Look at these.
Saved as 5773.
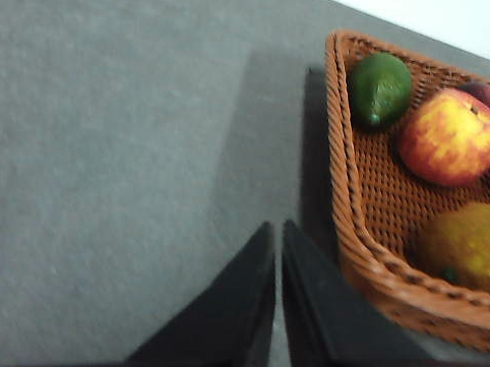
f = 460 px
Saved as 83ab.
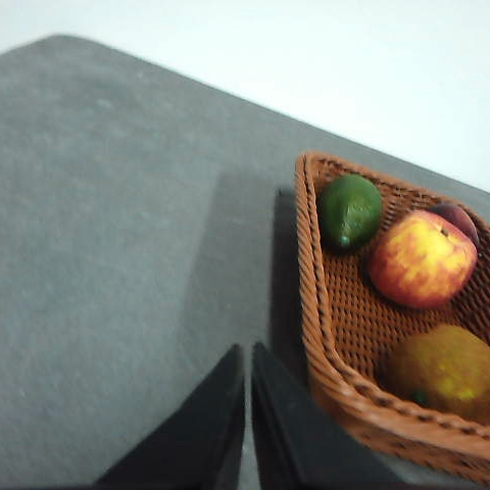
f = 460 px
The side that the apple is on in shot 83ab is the right.
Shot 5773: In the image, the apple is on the right.
